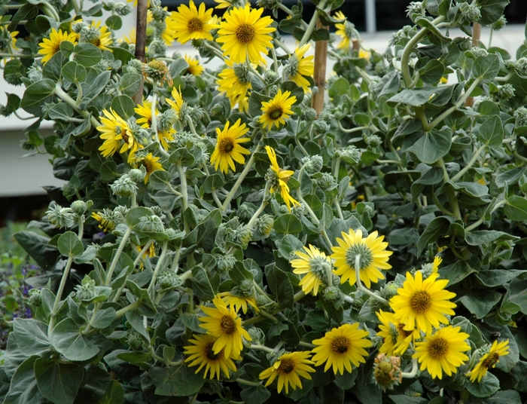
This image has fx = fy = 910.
Edge to edge, the plant stem near [243, 174] spans 0.01 meters.
The wooden stake near [320, 72] is approximately 0.02 meters in width.
To grasp the yellow sunflower near [422, 302], the gripper must open about 0.09 meters.
In this image, the depth of the plant stem near [243, 174] is roughly 1.46 meters.
